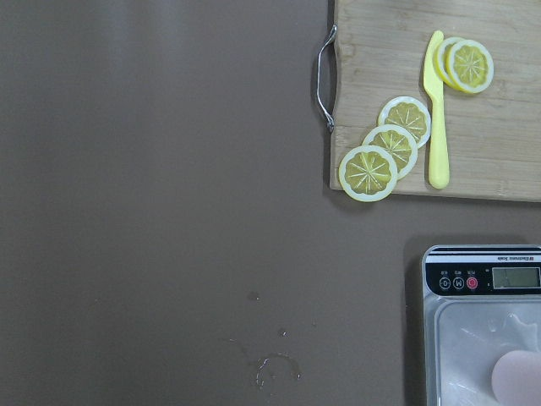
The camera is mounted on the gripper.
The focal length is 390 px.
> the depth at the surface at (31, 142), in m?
0.387 m.
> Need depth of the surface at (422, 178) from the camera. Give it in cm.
Somewhere near 40.7 cm.
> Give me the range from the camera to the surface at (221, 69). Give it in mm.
It's 414 mm away.
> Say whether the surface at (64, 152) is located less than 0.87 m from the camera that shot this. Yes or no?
yes
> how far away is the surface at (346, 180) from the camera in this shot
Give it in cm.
Estimated at 39.4 cm.
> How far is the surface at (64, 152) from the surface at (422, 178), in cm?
Best guess: 36.2 cm.
